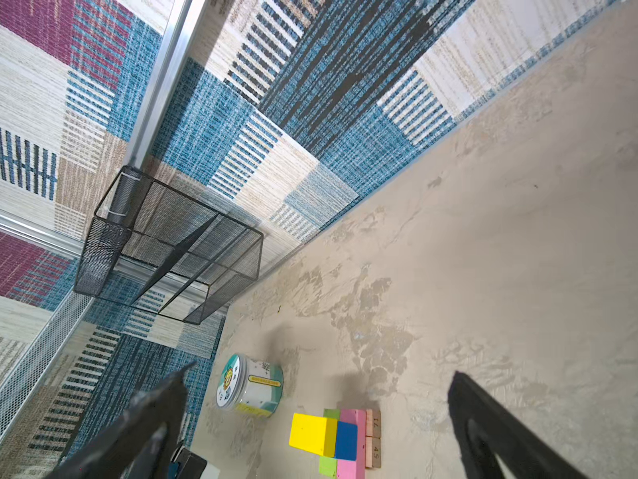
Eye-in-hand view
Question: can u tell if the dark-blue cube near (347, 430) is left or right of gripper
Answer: Right

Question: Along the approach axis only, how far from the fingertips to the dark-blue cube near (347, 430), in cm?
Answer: 10.5 centimeters

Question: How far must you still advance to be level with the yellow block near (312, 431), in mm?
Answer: 103 millimeters

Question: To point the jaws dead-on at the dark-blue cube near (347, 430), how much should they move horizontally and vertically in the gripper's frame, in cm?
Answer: Right by 3.3 centimeters and down by 21.0 centimeters

